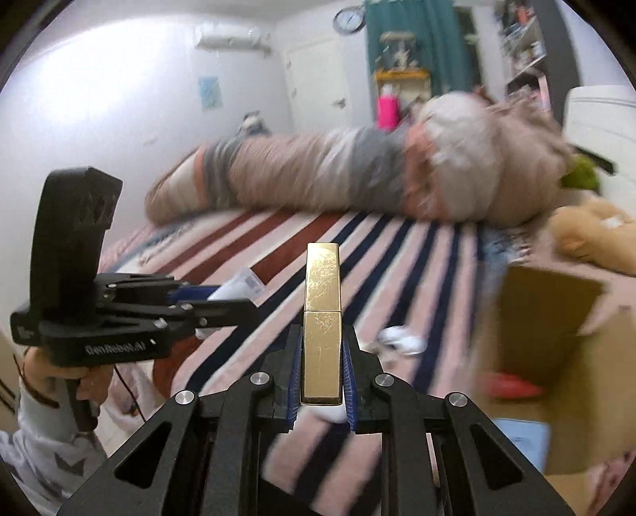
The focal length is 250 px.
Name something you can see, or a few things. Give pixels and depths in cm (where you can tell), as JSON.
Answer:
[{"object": "long gold box", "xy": [322, 317], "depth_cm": 12.2}, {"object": "brown plush toy", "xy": [596, 230]}, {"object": "cardboard box", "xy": [556, 357]}, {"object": "rolled quilt", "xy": [338, 174], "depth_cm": 62.6}, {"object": "bottle", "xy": [242, 283], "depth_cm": 18.0}]

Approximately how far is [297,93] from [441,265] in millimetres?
3508

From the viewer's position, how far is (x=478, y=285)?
38.8cm

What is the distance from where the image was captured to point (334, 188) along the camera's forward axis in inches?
25.62

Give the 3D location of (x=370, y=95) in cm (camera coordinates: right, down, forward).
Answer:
(65.4, -217.6, 240.7)

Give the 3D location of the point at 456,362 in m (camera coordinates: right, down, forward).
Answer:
(0.188, 0.124, 0.276)

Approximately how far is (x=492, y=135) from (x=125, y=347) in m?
0.669

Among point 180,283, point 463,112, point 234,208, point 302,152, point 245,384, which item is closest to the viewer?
point 245,384

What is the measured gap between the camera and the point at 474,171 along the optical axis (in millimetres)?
442

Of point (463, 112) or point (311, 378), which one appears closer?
point (311, 378)

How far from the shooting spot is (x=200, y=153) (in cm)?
75.2

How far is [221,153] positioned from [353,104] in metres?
2.662

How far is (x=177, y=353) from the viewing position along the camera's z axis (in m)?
0.348

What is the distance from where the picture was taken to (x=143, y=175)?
5.546ft

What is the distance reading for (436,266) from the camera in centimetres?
45.5

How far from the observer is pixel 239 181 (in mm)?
754

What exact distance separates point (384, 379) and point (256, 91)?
3411 mm

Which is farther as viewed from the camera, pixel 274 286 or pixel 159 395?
pixel 274 286
